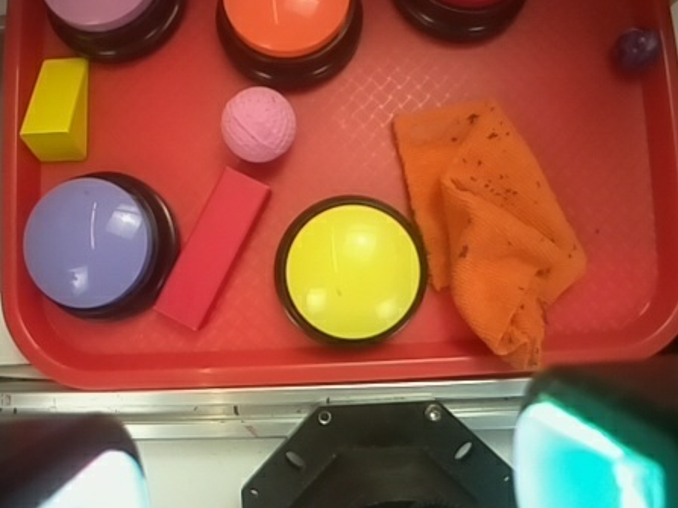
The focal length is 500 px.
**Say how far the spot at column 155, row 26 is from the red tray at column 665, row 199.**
~32.0 cm

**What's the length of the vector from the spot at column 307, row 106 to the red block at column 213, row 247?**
Estimated: 10.0 cm.

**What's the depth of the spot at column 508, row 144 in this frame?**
Depth: 27.5 cm.

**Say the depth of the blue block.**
This image doesn't seem to have a blue block in it.

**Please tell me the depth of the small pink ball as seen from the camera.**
Around 26.1 cm.

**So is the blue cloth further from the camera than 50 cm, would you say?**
This photo doesn't show any blue cloth.

